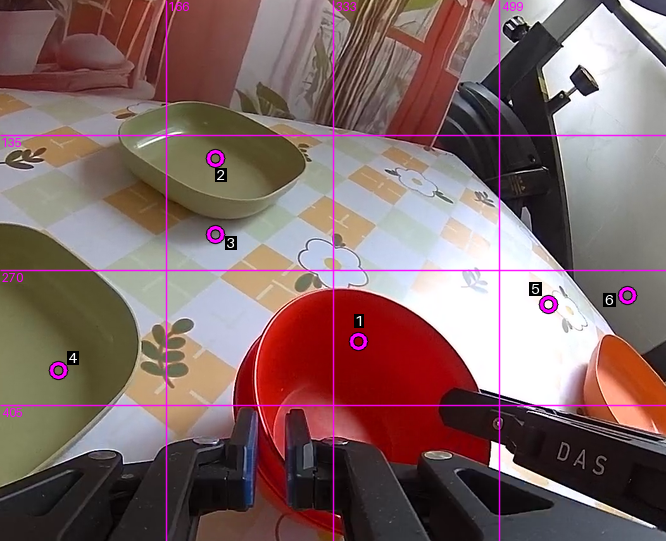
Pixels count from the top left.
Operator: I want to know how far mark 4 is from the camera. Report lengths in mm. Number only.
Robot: 206
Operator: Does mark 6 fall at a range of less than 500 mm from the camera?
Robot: No.
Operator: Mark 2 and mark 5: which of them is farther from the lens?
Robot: mark 5
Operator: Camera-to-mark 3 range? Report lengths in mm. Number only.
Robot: 338
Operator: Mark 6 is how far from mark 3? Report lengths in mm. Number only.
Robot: 966
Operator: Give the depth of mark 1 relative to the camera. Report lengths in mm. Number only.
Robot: 221
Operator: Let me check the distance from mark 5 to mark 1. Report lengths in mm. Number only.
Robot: 336
